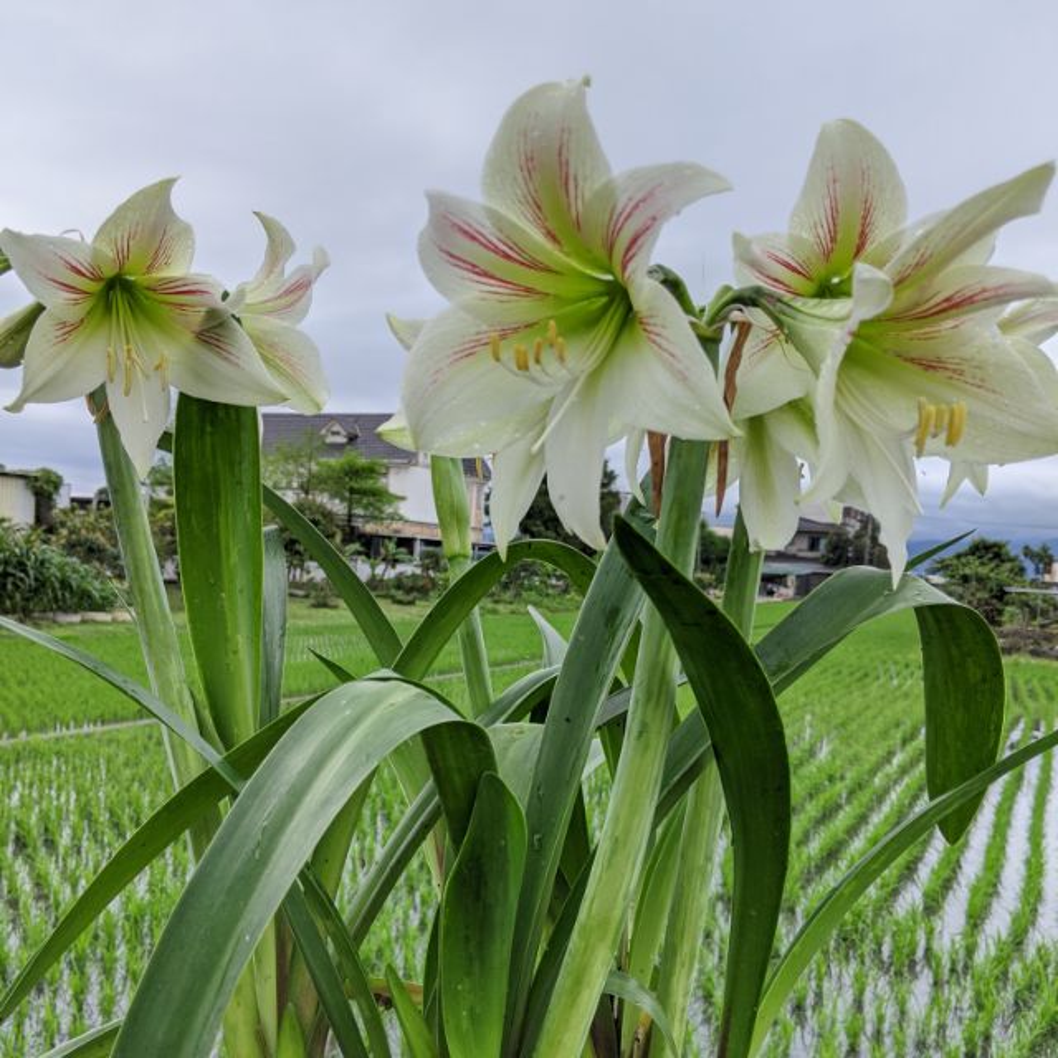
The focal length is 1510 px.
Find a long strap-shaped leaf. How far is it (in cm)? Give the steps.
Location: (222, 556)
Edges: (209, 400), (235, 744)
Size in the image = √((235 − 209)² + (744 − 400)²) = 345 px
Physical size ≈ 16.1 cm
Depth = focal length × physical size / size in the image = 1510 × 16.1 / 345 = 70.5 cm
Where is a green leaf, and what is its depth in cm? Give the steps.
Location: (566, 754)
Edges: (511, 1042), (615, 551)
Size in the image = √((615 − 511)² + (1042 − 551)²) = 502 px
Physical size ≈ 20.7 cm
Depth = focal length × physical size / size in the image = 1510 × 20.7 / 502 = 62.3 cm
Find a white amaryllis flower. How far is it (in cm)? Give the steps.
Location: (554, 314)
Edges: (501, 549), (571, 83)
Size in the image = √((571 − 501)² + (549 − 83)²) = 471 px
Physical size ≈ 17.8 cm
Depth = focal length × physical size / size in the image = 1510 × 17.8 / 471 = 57.1 cm
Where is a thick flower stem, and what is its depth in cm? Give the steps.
Location: (146, 589)
Edges: (100, 390), (189, 781)
Size in the image = √((189 − 100)² + (781 − 390)²) = 401 px
Physical size ≈ 18.6 cm
Depth = focal length × physical size / size in the image = 1510 × 18.6 / 401 = 70.0 cm
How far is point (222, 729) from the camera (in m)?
0.731
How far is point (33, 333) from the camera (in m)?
0.669
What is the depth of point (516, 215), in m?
0.569
